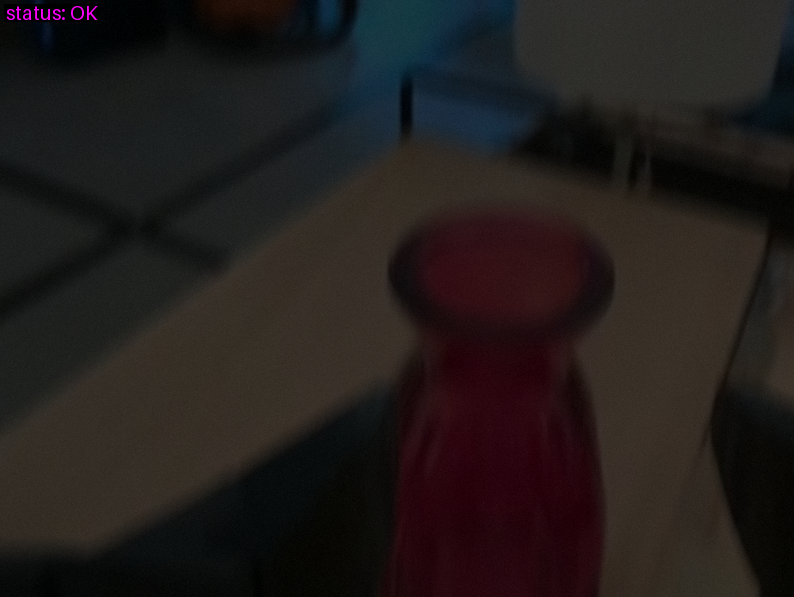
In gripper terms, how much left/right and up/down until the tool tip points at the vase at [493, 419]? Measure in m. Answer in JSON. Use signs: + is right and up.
{"right_m": -0.011, "up_m": -0.006}
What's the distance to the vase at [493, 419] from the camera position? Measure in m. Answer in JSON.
{"result_m": 0.121}
